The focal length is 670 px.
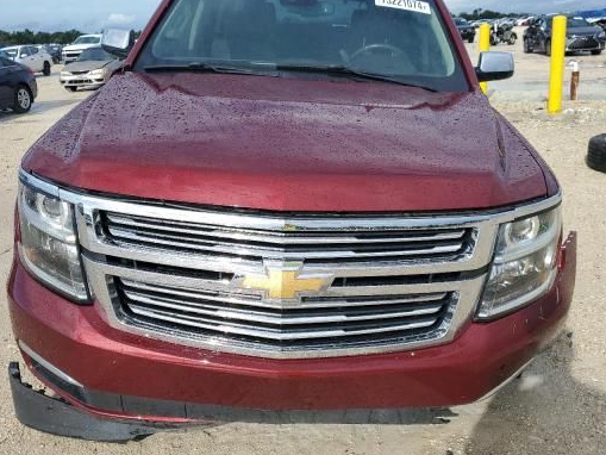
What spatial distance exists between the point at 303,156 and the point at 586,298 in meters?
2.68

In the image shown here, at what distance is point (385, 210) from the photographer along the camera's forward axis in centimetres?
193

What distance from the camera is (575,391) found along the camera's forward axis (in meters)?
3.07

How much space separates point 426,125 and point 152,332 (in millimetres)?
1201

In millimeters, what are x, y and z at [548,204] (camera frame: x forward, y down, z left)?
(2182, -76, -802)

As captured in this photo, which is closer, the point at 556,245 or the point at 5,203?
the point at 556,245

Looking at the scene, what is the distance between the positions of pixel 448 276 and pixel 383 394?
407 mm

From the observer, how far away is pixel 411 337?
2.06m

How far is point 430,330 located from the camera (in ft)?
6.80

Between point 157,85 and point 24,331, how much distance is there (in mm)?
1187

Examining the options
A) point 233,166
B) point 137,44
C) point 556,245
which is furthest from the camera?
point 137,44

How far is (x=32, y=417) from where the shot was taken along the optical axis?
88.6 inches

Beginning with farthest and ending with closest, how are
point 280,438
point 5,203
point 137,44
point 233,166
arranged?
1. point 5,203
2. point 137,44
3. point 280,438
4. point 233,166

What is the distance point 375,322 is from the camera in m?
2.04

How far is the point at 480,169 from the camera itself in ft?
6.84

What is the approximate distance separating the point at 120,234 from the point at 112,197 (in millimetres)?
112

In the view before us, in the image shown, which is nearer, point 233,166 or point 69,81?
point 233,166

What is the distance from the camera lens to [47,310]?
2104 millimetres

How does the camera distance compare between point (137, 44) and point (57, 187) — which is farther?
point (137, 44)

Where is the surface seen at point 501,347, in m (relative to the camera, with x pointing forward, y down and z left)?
(2.10, 0.37, -0.62)

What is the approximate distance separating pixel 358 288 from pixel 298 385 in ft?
1.10

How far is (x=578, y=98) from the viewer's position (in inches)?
515

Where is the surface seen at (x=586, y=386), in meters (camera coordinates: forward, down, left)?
(3.10, 0.73, -1.31)
